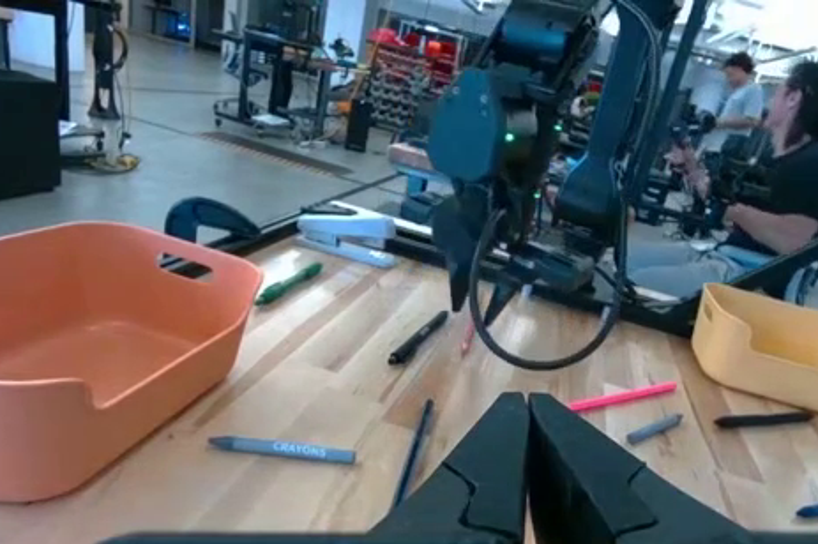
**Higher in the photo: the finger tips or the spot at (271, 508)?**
the finger tips

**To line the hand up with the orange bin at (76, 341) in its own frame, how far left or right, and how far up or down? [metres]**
0.298 m left, 0.094 m down

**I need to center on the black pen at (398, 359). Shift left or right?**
left

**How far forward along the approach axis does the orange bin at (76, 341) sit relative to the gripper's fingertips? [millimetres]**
274 mm

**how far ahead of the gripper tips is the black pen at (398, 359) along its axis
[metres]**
0.362 m

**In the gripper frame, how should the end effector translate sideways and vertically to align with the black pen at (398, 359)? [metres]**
0.085 m left, 0.145 m down

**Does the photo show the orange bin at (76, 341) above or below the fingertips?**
above

